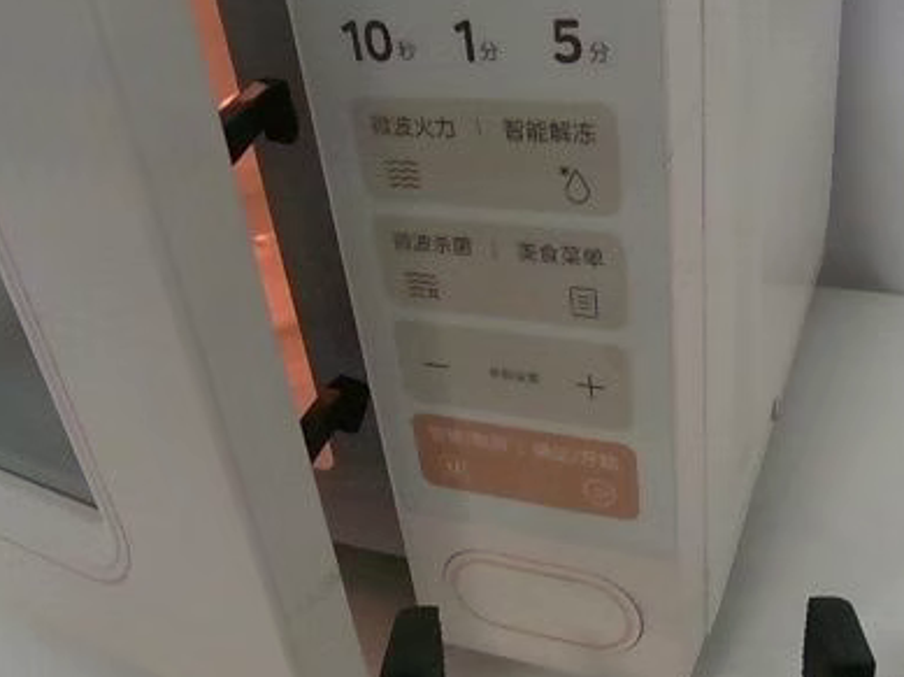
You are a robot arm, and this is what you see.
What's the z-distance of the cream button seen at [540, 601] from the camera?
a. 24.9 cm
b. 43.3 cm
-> a.
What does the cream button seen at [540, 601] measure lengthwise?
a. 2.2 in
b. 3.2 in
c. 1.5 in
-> a.
